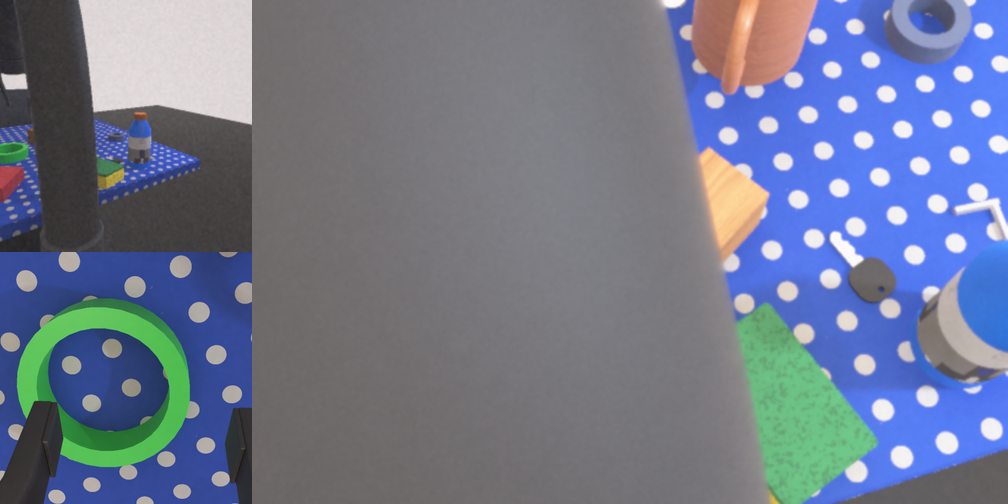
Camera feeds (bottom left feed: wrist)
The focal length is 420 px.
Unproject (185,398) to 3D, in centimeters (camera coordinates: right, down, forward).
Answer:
(3.3, 1.1, 23.6)

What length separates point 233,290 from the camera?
0.234 m

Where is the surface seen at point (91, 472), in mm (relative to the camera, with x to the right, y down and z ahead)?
(-23, 64, 289)

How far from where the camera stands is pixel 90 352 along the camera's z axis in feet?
0.843

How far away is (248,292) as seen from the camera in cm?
23.4

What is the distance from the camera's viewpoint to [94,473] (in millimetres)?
289

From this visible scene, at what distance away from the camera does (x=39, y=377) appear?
0.807 feet

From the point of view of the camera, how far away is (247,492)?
0.330 feet

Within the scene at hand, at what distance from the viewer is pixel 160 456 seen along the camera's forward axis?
27.9 cm

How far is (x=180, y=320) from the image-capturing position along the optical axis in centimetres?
24.4

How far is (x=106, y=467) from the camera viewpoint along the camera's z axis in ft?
0.941

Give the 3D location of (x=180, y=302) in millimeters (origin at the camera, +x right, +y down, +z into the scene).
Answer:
(31, -43, 240)
